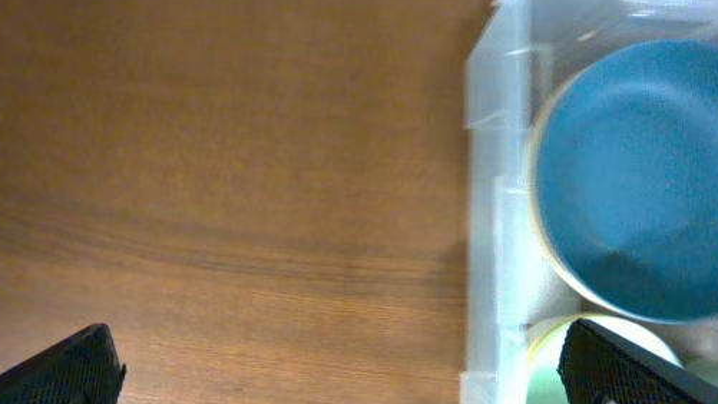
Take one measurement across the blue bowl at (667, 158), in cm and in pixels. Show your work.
Actual size: about 20.0 cm
Edges: (667, 42), (667, 321)
Size in the image = 321 - 42 = 279 px
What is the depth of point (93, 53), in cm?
39.3
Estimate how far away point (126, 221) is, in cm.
38.3
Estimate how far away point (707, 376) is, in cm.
38.3
